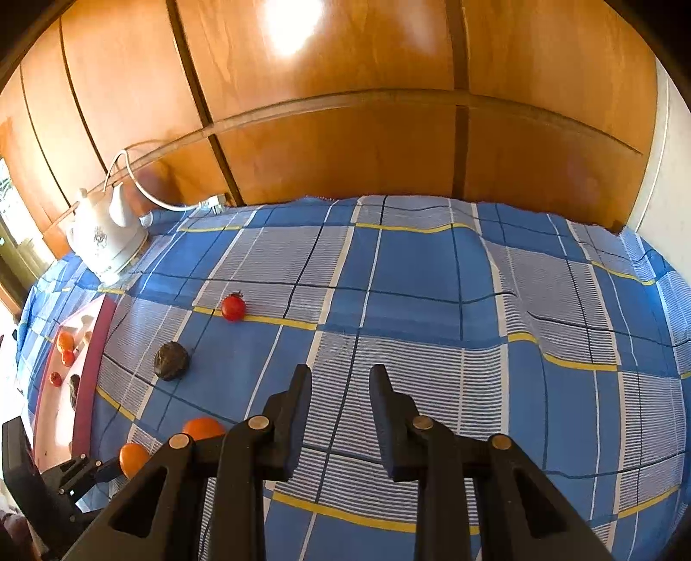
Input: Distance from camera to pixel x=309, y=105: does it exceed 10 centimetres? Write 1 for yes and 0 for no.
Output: 1
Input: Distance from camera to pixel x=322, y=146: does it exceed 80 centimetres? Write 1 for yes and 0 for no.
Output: 0
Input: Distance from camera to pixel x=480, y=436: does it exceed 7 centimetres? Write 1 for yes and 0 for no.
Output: 1
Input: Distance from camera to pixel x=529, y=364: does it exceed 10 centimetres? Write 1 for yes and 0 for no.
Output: 1
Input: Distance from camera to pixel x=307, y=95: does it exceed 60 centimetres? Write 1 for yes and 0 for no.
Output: 0
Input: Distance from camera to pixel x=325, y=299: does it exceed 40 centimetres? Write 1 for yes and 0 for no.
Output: 0
